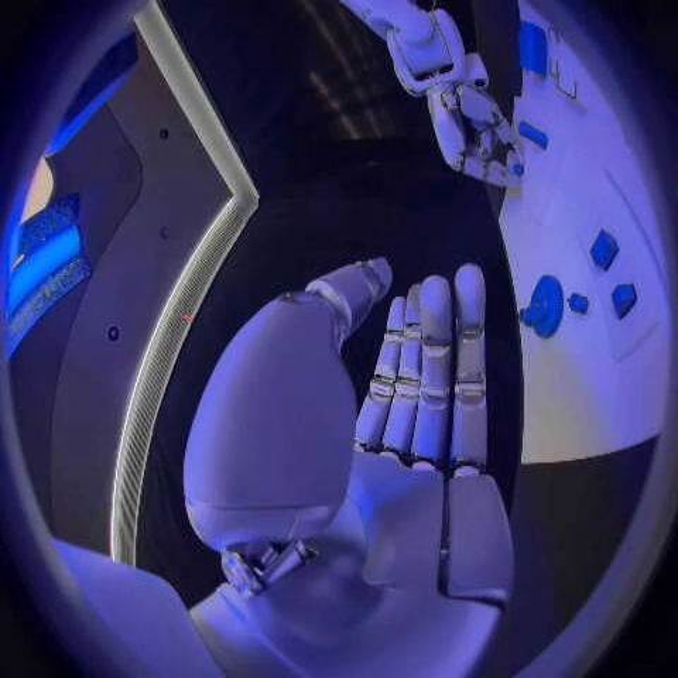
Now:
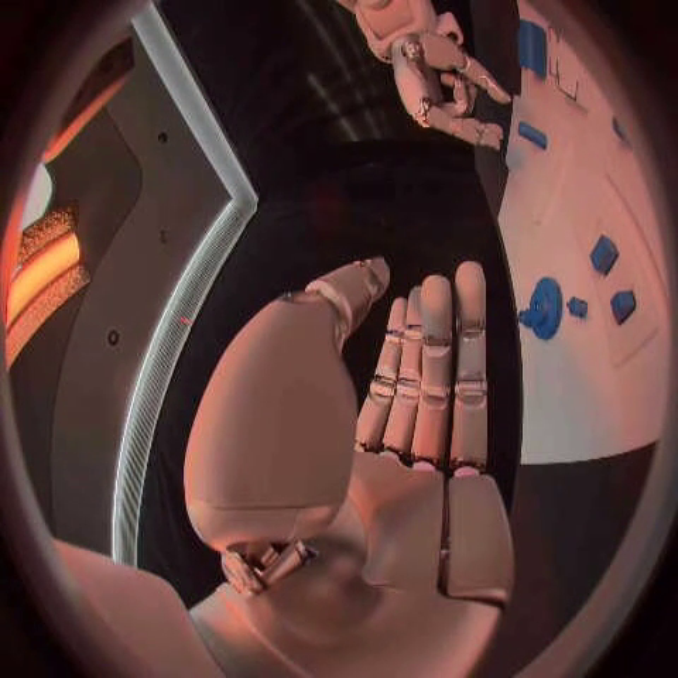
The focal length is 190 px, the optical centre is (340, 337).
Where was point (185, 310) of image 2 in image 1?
[185, 307]
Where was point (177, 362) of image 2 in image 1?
[176, 359]
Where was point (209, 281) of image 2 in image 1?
[209, 279]
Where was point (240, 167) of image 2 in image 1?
[241, 165]
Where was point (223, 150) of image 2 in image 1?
[224, 148]
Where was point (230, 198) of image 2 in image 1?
[231, 195]
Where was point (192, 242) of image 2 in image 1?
[193, 239]
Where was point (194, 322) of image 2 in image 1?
[194, 319]
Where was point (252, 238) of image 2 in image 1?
[252, 236]
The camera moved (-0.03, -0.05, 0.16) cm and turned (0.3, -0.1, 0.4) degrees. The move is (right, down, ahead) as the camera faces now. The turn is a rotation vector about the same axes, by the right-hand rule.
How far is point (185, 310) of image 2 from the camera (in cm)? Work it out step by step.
Match in image 1: (185, 307)
Lens distortion: too large to triangulate
Depth by eye ≈ 108.4 cm
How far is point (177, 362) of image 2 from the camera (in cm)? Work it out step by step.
Match in image 1: (176, 359)
Lens distortion: too large to triangulate
Depth by eye ≈ 103.9 cm
